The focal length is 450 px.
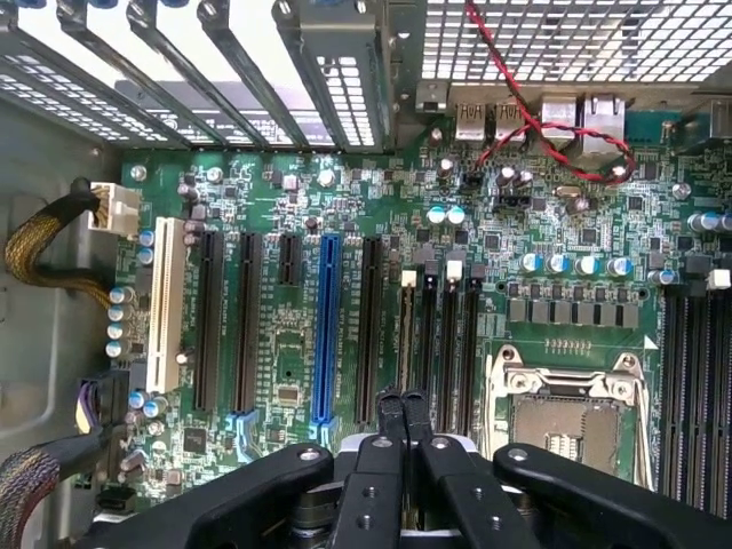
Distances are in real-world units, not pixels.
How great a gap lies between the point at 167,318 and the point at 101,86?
0.105 m

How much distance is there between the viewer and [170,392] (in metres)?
0.232

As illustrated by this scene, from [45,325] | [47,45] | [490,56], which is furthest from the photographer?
[45,325]

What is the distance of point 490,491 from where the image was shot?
8.6cm

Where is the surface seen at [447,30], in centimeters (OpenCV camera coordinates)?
(2.8, -8.4, 15.0)

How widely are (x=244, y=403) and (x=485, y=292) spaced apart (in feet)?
0.423

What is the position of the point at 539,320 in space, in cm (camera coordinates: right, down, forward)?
(8.1, 1.9, 21.0)

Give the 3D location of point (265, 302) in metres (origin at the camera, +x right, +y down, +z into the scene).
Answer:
(-0.050, 0.012, 0.228)

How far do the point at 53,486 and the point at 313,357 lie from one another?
11.4cm

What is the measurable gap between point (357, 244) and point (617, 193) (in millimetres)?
127

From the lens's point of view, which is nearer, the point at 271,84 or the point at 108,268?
the point at 271,84

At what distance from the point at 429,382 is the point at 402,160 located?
0.110 metres

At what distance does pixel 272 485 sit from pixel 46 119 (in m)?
0.194

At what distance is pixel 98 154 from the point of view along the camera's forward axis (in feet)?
0.747

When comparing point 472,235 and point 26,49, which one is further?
point 472,235

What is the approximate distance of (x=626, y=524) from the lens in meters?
0.079

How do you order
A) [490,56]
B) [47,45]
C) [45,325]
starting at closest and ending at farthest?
1. [47,45]
2. [490,56]
3. [45,325]

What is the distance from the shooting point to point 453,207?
0.213 metres

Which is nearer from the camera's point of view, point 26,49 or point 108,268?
point 26,49

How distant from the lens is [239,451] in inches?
8.32

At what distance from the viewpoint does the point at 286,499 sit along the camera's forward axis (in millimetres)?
94

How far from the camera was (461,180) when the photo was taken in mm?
220

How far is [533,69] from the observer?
0.172 m
